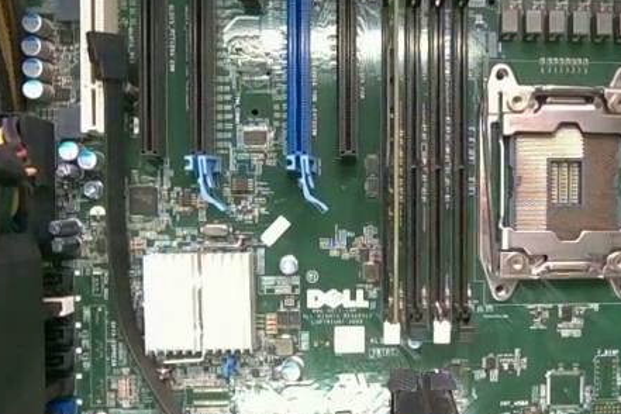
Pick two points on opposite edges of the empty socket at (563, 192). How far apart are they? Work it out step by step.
Physical size ≈ 8.4 cm
Opposite edges: (562, 85), (565, 278)
Size in pixels = √((565 - 562)² + (278 - 85)²) = 193 px
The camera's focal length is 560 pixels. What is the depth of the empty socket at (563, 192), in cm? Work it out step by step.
Depth = focal length · physical size / size in pixels = 560 · 8.4 / 193 = 24.4 cm
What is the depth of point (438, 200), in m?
0.240
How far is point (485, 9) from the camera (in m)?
0.242
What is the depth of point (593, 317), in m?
0.248
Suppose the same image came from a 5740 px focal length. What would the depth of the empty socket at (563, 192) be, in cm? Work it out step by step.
Depth = focal length · physical size / size in pixels = 5740 · 8.4 / 193 = 249.8 cm
